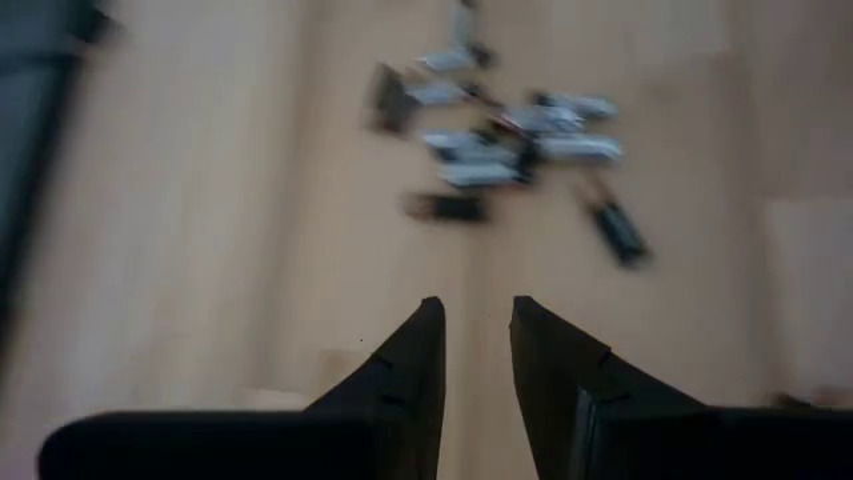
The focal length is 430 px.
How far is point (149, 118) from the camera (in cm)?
35.8
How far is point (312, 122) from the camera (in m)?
0.296
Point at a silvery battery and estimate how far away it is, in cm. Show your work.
Pixel: (567, 148)
Edges: (538, 147), (621, 149)
Apparent size = √((621 - 538)² + (149 - 147)²) = 83 px
Real size ≈ 4.2 cm
Distance from the camera = focal length · real size / apparent size = 430 · 4.2 / 83 = 21.8 cm
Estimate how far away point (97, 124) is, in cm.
37.9
